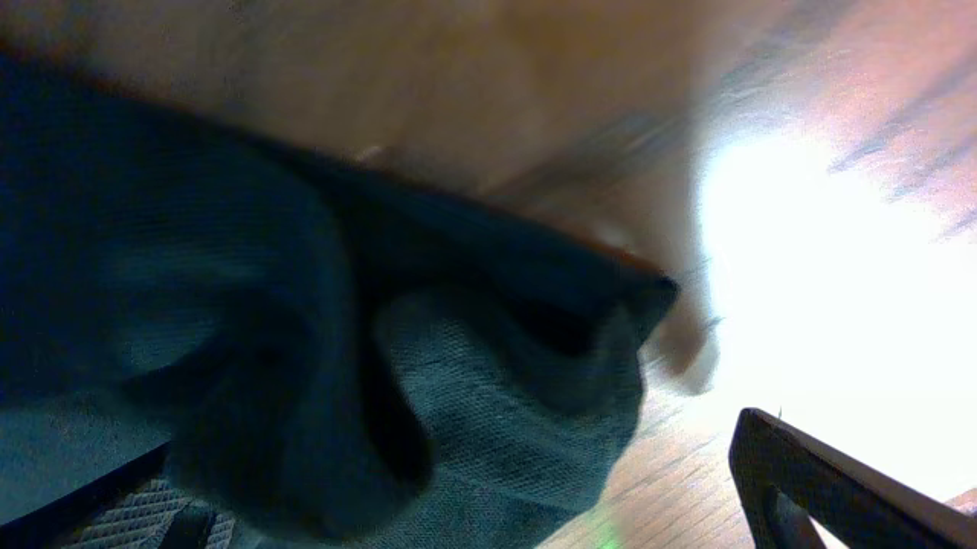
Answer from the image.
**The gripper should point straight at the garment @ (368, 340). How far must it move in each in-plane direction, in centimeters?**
1.8 cm left; 3.0 cm up.

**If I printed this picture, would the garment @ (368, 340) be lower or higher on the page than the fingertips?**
Higher.

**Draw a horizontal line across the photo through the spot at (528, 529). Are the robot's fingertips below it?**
No.

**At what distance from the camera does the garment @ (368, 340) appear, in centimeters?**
7.6 cm.

